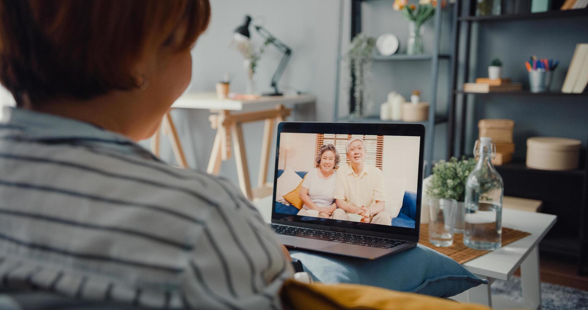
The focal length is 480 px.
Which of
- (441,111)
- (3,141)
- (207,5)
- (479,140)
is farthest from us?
(441,111)

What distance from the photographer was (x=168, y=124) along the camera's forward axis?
3525mm

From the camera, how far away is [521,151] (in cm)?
270

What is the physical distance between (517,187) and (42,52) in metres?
2.71

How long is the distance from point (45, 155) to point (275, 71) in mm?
3034

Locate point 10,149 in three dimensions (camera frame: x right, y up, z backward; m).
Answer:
(-0.28, 0.01, -0.47)

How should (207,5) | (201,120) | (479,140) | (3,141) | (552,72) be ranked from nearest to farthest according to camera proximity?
(3,141)
(207,5)
(479,140)
(552,72)
(201,120)

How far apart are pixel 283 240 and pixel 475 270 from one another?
1.48 feet

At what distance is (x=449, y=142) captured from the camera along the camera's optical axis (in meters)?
2.71

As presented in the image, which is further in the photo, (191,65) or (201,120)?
(201,120)

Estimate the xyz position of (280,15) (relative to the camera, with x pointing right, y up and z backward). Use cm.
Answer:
(-9, 97, -335)

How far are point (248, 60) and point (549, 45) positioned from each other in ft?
5.79

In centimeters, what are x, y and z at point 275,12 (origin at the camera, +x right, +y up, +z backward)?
(-13, 100, -337)

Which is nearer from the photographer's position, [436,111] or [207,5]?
[207,5]

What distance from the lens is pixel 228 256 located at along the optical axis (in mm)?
434

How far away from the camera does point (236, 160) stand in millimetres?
3232

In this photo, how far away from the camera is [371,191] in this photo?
103 cm

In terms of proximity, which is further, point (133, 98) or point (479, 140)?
point (479, 140)

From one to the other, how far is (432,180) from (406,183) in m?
0.35

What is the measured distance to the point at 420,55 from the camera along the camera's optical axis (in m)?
2.67

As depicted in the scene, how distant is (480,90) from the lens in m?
2.51

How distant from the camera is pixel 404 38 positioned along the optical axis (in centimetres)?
294

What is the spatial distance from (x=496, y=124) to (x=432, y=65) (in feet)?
1.56
